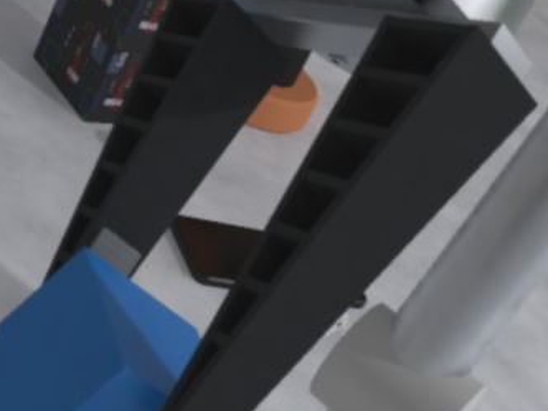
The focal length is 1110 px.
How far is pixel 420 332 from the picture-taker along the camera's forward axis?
0.541 metres

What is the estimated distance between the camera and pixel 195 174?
0.908ft

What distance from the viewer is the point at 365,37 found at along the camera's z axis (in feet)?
0.812

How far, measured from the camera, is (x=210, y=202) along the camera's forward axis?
84.7 centimetres

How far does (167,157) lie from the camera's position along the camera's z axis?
27.0 centimetres

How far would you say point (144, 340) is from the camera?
229 millimetres
